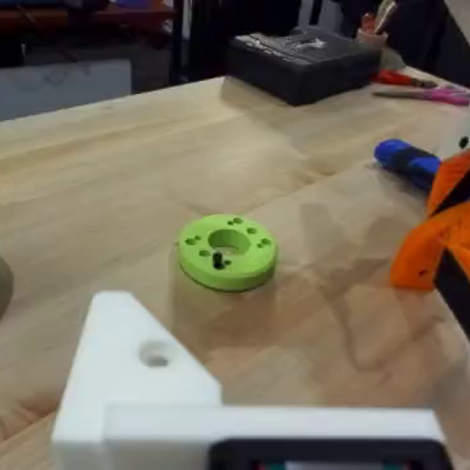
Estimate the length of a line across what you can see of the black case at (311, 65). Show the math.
Physical span ≈ 26.9 cm
Opposite edges: (227, 65), (379, 65)
Span in the image = 379 - 227 = 152 px
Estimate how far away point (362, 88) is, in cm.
84.0
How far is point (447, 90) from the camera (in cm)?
86.3
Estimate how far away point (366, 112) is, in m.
0.76
